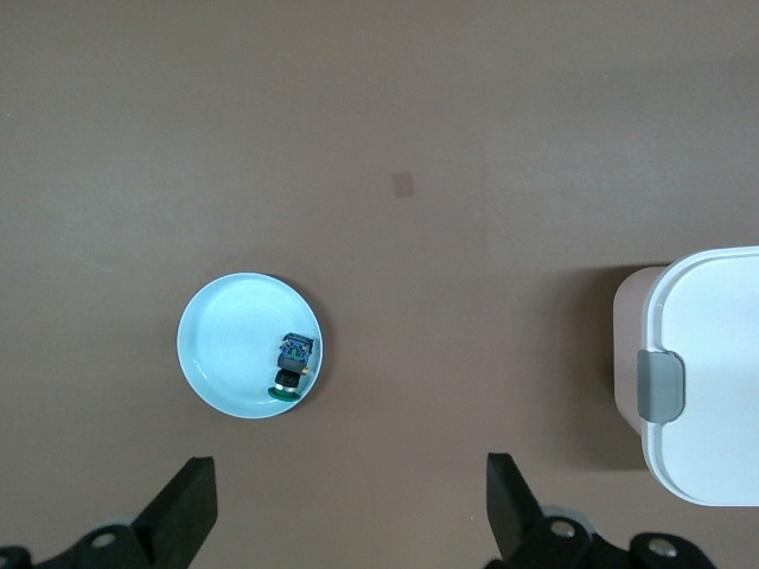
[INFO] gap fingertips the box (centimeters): 39
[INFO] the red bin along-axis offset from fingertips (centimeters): no red bin visible
